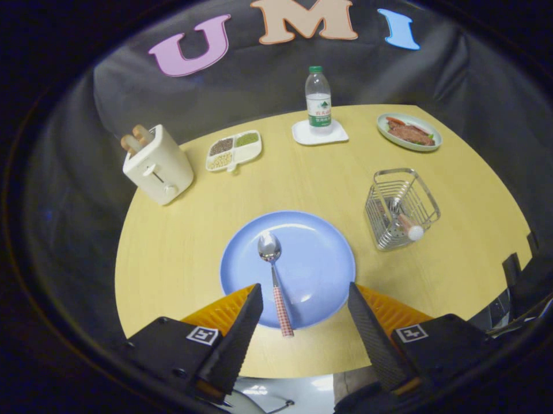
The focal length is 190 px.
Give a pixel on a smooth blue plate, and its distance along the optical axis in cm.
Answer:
(317,259), 26.6 cm

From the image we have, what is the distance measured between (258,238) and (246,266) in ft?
0.189

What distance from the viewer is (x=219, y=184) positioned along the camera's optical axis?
1.406 feet

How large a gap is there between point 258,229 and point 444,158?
1.711ft

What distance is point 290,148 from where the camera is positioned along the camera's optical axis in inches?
18.21

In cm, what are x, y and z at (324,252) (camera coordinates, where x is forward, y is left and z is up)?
(26.8, -6.9, -7.9)

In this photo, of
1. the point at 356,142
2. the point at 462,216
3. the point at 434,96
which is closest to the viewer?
the point at 462,216

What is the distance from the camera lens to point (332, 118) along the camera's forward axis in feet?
1.699

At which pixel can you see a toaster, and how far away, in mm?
(158, 164), 349 mm

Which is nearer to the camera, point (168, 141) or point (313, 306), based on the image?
point (313, 306)

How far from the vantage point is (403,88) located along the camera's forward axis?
497 mm

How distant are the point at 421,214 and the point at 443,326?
0.243 m

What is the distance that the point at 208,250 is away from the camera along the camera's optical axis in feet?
1.075

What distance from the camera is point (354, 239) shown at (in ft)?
0.918

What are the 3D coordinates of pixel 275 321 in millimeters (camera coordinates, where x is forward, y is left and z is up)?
(215, 9, -179)

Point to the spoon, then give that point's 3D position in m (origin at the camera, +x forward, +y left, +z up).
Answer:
(273, 276), at (0.260, 0.007, -0.116)

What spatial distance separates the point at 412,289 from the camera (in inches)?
7.82

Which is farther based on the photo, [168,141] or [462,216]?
[168,141]

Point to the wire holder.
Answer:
(400,210)

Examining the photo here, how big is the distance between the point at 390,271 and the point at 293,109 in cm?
69.8

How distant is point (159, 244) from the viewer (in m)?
0.364
